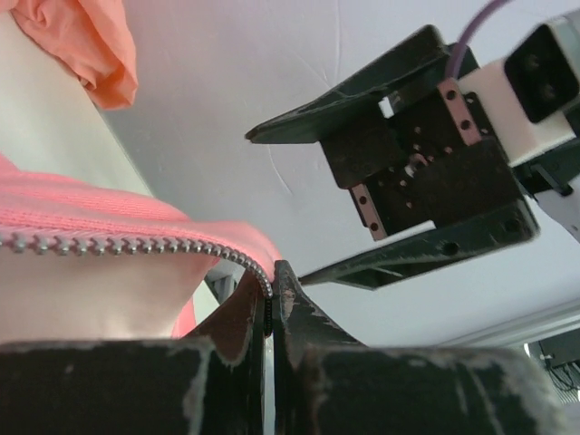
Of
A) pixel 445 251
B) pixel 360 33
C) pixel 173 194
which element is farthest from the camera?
pixel 173 194

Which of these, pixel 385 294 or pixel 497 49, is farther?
pixel 385 294

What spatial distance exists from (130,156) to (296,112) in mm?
352

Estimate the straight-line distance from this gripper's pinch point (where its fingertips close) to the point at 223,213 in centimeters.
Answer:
41.8

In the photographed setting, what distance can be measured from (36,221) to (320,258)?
0.532 m

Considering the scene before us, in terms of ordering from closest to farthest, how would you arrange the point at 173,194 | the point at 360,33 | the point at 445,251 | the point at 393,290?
the point at 445,251
the point at 360,33
the point at 173,194
the point at 393,290

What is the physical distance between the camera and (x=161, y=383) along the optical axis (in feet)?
0.101

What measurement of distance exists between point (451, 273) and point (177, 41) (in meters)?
0.515

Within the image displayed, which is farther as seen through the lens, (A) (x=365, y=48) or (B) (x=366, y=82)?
(A) (x=365, y=48)

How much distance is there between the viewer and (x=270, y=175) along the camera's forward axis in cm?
53.4

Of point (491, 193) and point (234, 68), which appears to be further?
point (234, 68)

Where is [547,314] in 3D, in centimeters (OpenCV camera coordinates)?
(42.3, 15.9, 65.4)

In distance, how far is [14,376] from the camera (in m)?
0.031

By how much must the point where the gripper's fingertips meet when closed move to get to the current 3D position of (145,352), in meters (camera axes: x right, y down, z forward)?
(-0.005, -0.008, -0.116)

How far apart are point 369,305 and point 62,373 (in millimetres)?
650

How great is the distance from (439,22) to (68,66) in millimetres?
403

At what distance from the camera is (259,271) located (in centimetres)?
11.5

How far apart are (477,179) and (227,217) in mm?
390

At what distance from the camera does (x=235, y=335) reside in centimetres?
7.9

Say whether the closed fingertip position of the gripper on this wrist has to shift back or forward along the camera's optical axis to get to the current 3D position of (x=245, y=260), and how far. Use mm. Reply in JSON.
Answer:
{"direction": "back", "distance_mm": 41}

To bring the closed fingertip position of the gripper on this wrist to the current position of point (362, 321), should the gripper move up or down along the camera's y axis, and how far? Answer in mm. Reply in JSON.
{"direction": "down", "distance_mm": 156}

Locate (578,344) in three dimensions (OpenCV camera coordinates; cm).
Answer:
(57.2, 25.3, 79.2)

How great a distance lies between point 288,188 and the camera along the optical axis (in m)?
0.545

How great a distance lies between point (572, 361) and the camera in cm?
79.8

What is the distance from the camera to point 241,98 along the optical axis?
1.591ft

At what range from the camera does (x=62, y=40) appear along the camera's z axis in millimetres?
334

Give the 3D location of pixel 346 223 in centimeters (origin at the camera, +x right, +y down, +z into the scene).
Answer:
(8.2, 0.9, 57.5)
